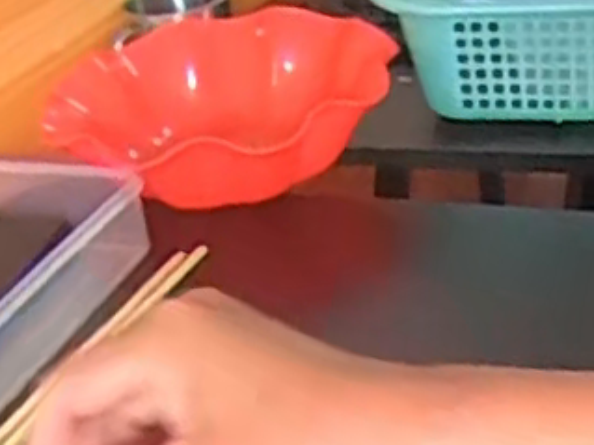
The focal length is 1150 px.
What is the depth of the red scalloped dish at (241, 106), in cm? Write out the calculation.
Edge pixels: (41, 135), (389, 88)
True span ~ 24.3 cm
Apparent span = sqrt((389 - 41)**2 + (135 - 88)**2) = 351 px
Distance = focal length * true span / apparent span = 1150 * 24.3 / 351 = 79.6 cm
